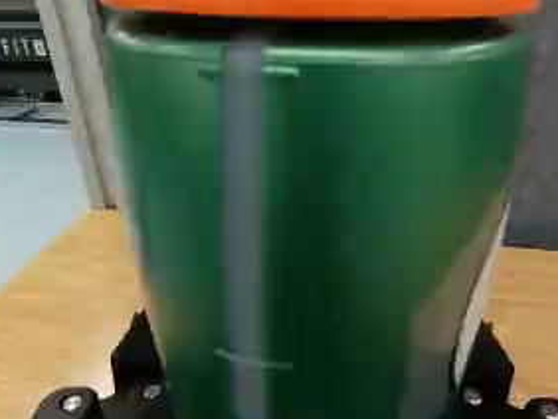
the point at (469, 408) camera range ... 12.0 cm
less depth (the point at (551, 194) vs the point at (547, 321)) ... the point at (547, 321)
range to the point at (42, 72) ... 242.5 cm
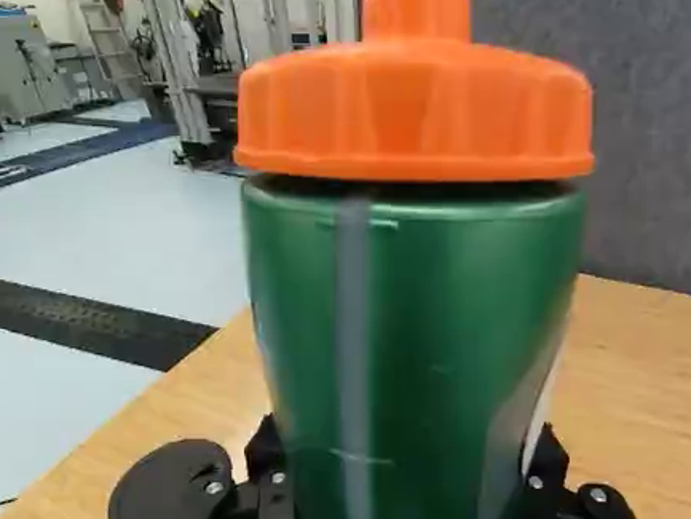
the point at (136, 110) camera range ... 571.2 cm
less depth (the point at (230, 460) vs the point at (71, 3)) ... the point at (230, 460)
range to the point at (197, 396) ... 40.3 cm
